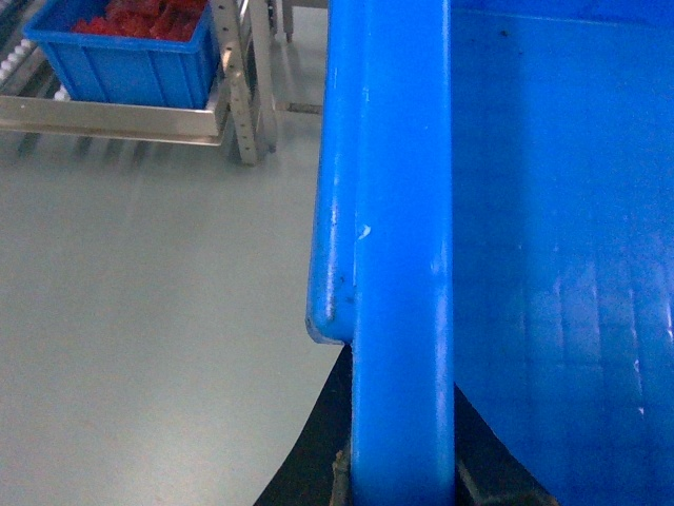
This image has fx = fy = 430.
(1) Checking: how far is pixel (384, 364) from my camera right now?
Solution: 66 millimeters
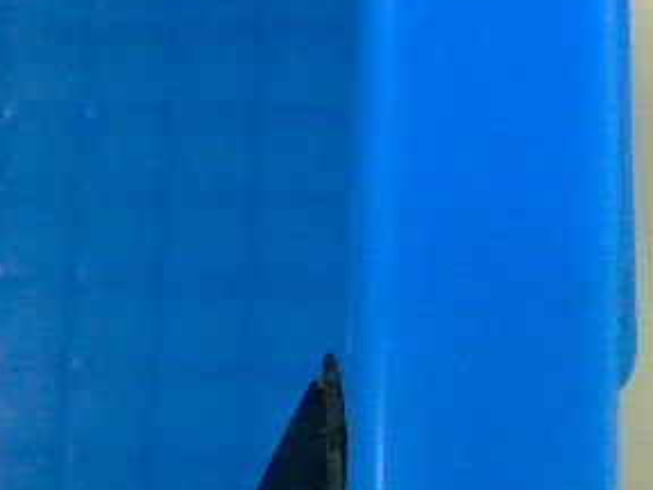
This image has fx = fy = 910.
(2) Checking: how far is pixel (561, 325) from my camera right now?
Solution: 64 millimeters
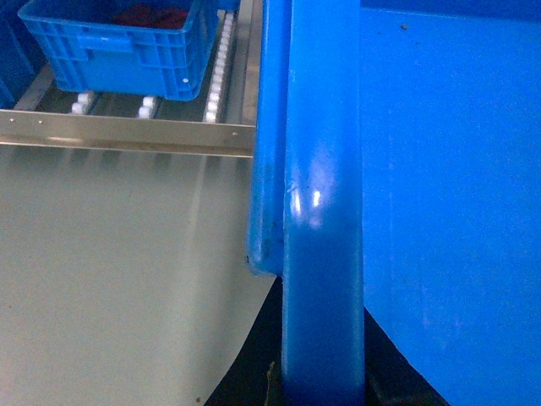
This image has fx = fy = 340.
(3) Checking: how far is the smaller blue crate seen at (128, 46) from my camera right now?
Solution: 704 millimeters
